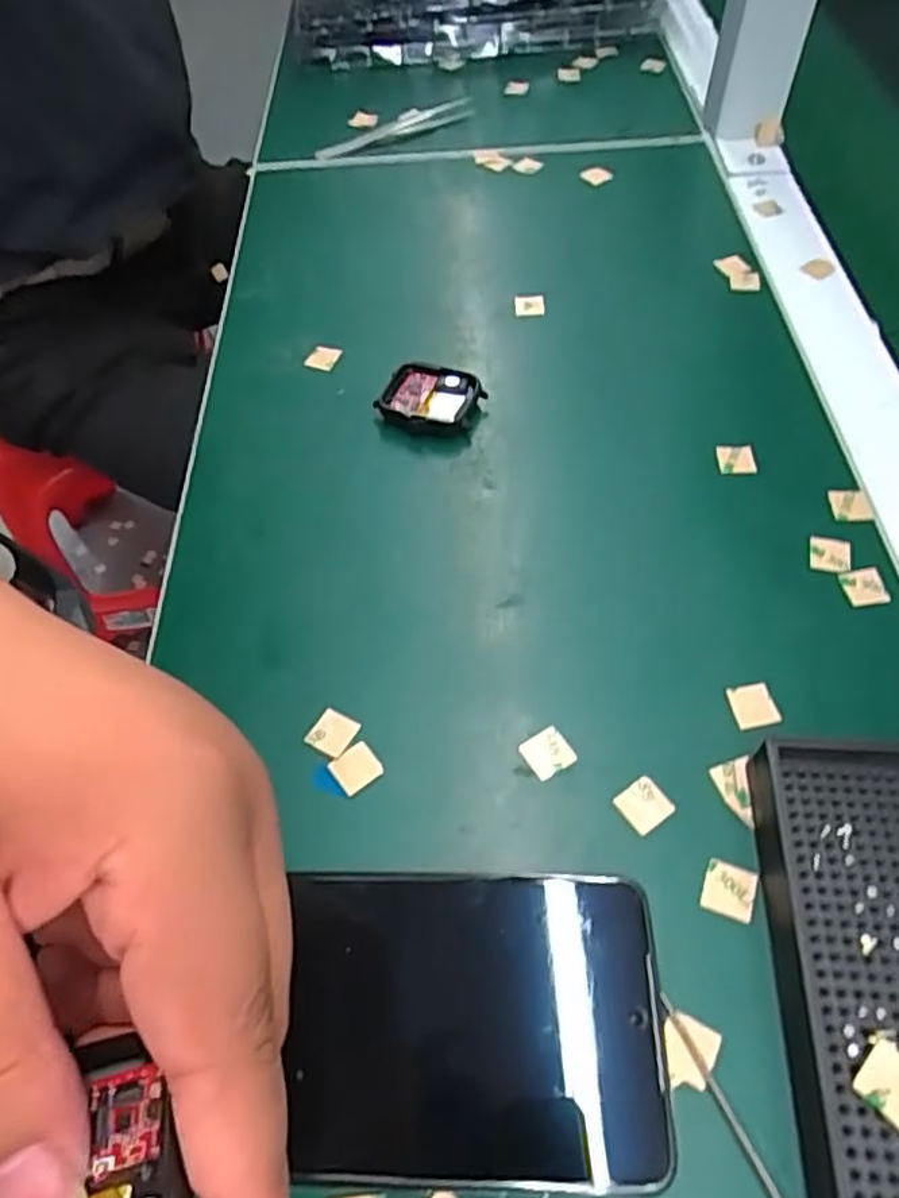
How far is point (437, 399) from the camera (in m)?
0.369
